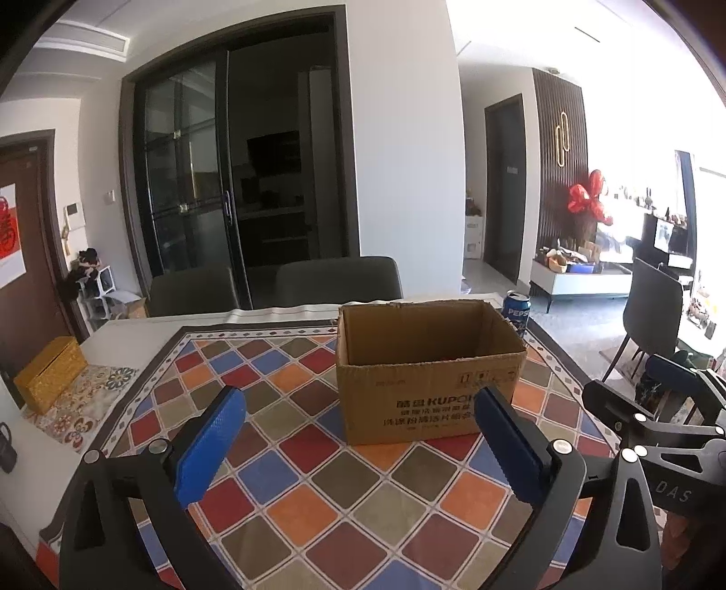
Along the viewing direction, how far away is the checked tablecloth seen at [290, 476]?
1. 20 cm 2. 79 cm 3. 50 cm 4. 31 cm
Answer:
4
Estimate the distance that separates the checked tablecloth seen at [290, 476] and pixel [536, 314].
1. 240 cm 2. 111 cm 3. 521 cm
Answer:
1
Tell me how far into the scene the open brown cardboard box seen at [429, 369] sits, measured from the camera.
1. 10 cm 2. 6 cm 3. 29 cm 4. 17 cm
Answer:
3
So how far away from us is pixel [370, 505] in this picture?
1. 27 cm 2. 15 cm
Answer:
1
Which has the larger distance to the camera, pixel [248, 250] or pixel [381, 506]?
1. pixel [248, 250] 2. pixel [381, 506]
Answer:
1
Which one is farther, camera-wise: pixel [515, 112] or pixel [224, 181]?
1. pixel [515, 112] 2. pixel [224, 181]
Answer:
1
what is distance of pixel [540, 257] to the camera
1. 409 cm 2. 112 cm 3. 214 cm 4. 59 cm
Answer:
3
i need the depth for pixel [536, 314]
1. 207 cm 2. 996 cm 3. 2183 cm 4. 455 cm
Answer:
1
